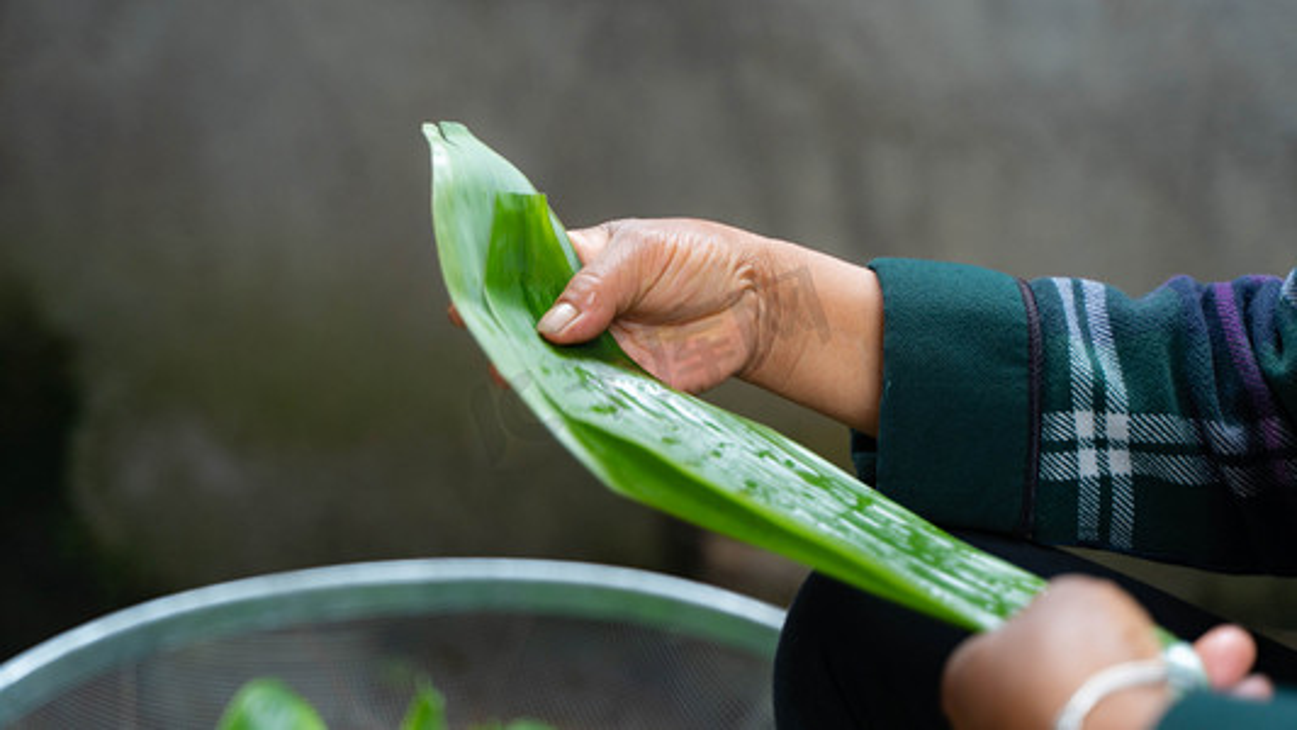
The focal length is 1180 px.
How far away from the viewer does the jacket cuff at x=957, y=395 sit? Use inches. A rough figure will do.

15 inches from the camera.

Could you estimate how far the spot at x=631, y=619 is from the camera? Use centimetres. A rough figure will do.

Roughly 52 centimetres.

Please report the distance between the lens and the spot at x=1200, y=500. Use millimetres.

It's 368 millimetres away.

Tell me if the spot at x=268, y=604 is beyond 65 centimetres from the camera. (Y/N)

N

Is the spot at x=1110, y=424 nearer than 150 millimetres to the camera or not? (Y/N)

N

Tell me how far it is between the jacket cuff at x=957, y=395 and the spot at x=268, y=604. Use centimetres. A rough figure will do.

Just about 29 centimetres.

